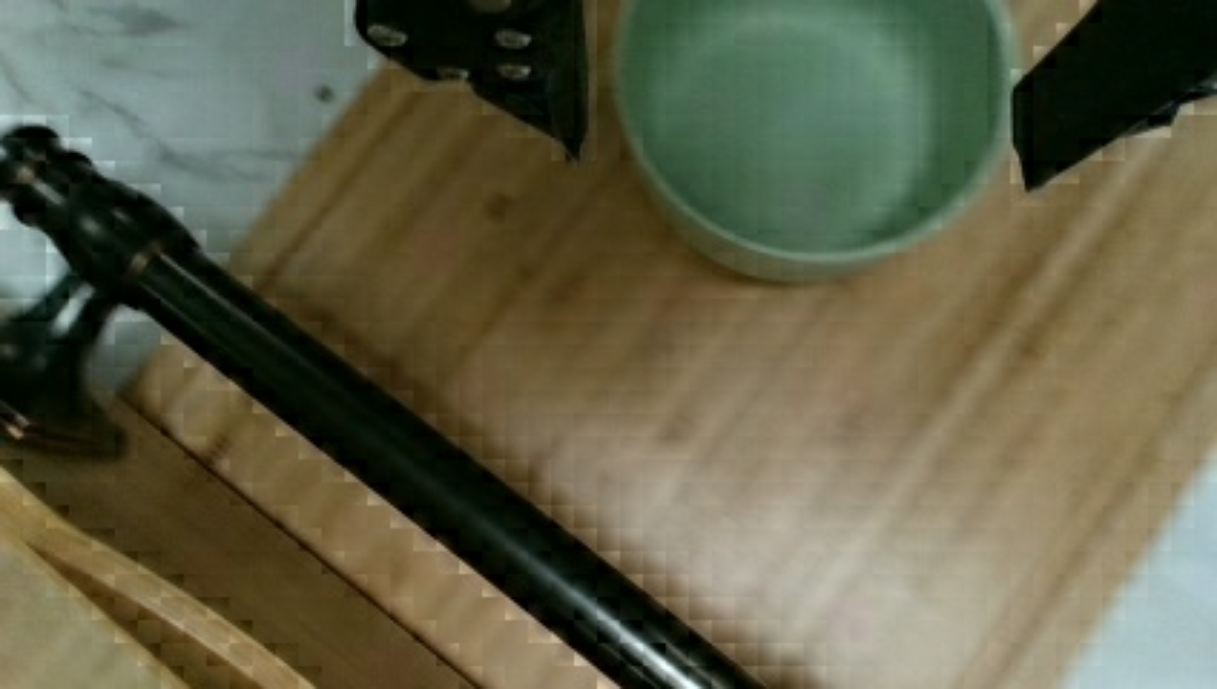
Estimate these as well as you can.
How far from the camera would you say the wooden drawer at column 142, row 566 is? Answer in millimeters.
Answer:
203 millimetres
